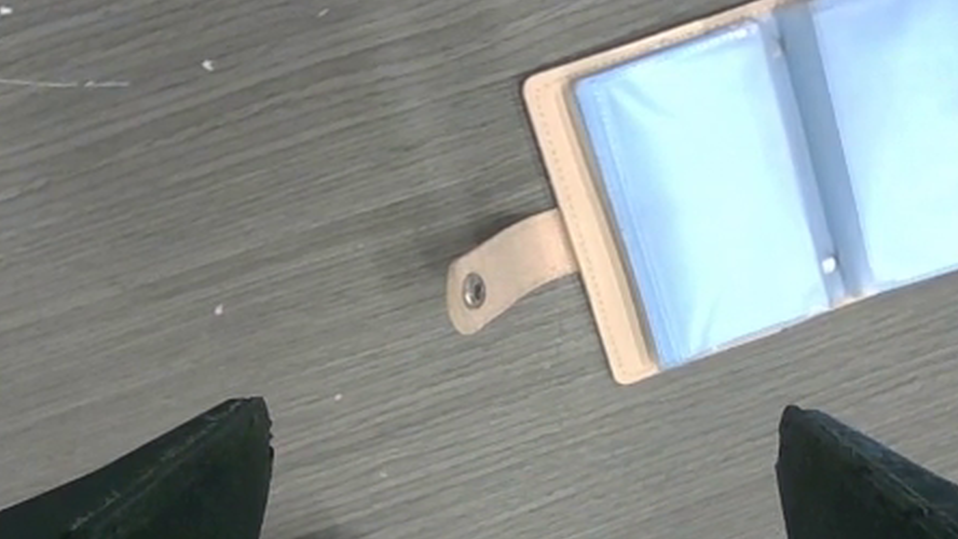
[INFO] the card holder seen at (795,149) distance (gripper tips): 7 inches
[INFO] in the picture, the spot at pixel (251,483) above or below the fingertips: below
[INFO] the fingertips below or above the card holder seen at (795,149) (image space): below
